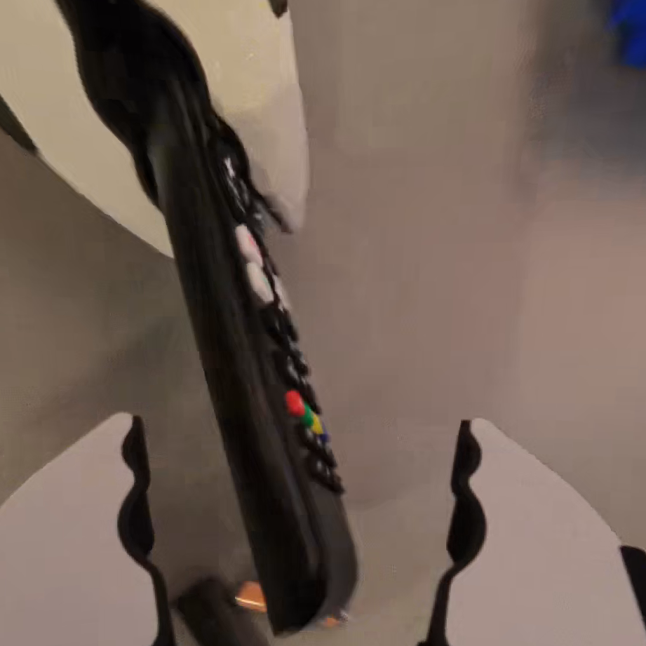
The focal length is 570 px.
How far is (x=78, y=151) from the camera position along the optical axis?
0.546 feet

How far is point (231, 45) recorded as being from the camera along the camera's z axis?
0.510ft

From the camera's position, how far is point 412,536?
213 mm

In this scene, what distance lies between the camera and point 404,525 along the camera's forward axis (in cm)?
21.4

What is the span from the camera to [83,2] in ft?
0.526

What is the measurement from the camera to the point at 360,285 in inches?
9.27

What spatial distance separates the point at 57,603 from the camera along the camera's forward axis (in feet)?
0.225

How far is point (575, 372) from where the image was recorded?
9.19 inches

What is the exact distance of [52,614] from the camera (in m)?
0.067
